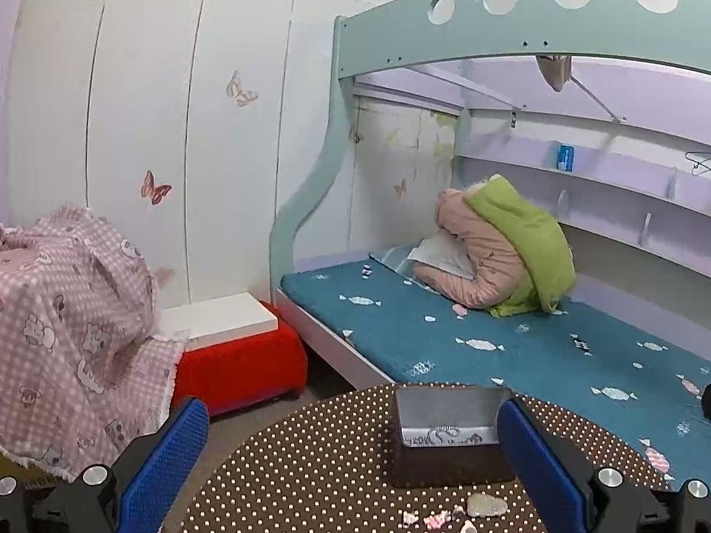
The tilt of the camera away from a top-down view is 72 deg.
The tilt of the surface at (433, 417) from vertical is 1 deg.
